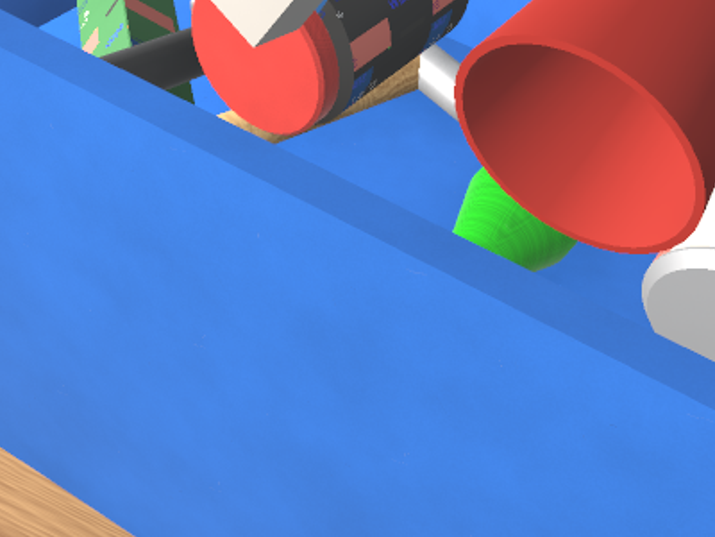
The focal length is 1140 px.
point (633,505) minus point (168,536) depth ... -178 mm
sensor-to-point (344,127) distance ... 658 mm
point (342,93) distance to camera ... 545 mm
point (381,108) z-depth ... 674 mm
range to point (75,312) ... 377 mm
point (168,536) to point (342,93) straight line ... 223 mm
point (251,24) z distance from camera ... 477 mm
